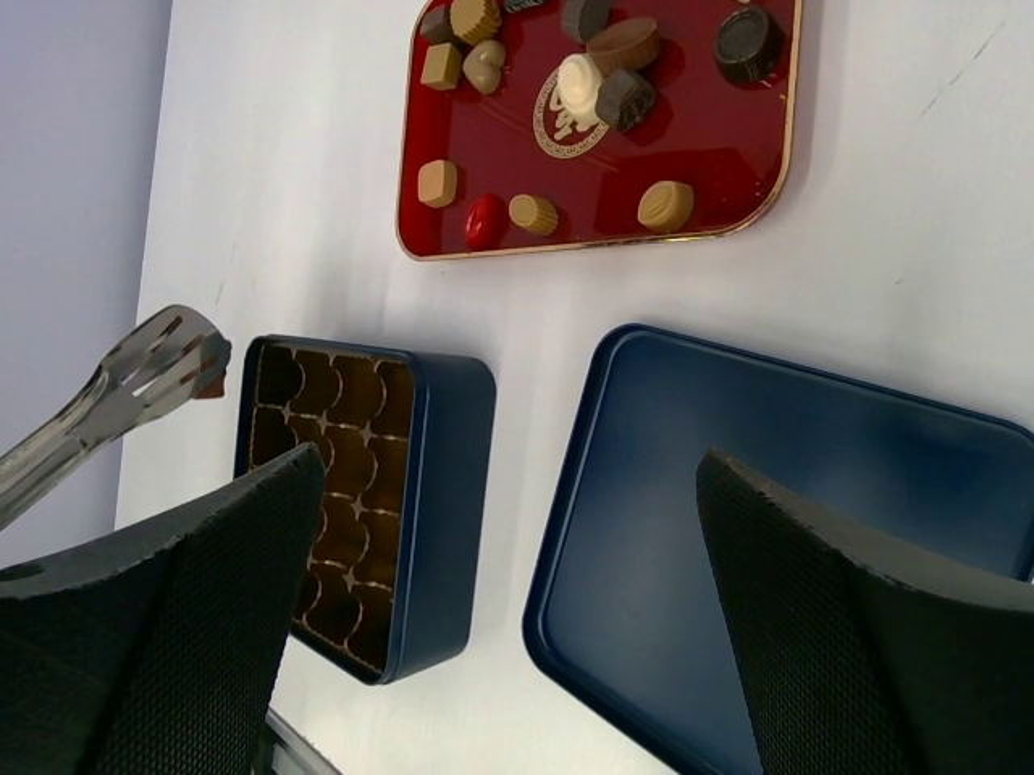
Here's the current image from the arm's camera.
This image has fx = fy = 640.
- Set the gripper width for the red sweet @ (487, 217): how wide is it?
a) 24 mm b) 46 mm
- a) 24 mm
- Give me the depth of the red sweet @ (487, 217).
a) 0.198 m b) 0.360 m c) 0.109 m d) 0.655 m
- b) 0.360 m
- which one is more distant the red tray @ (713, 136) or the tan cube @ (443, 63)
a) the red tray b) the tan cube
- b) the tan cube
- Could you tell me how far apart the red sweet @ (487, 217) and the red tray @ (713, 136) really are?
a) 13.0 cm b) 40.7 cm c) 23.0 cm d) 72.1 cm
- a) 13.0 cm
